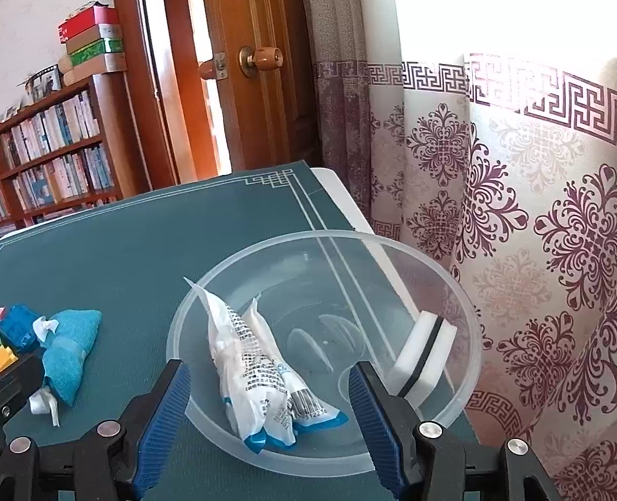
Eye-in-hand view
<question>What's the difference between how far the spot at (365,61) is and how far the spot at (495,391) is from the camera? Report lengths in metres. Return JSON.</question>
<answer>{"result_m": 0.354}</answer>
<question>Is the spot at (266,37) nearer to the point the photo was taken from than the spot at (332,390)? Return JSON.</question>
<answer>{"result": false}</answer>
<question>What's the camera's distance to the spot at (434,207)? Report lengths in metres. Return JSON.</question>
<answer>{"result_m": 0.560}</answer>
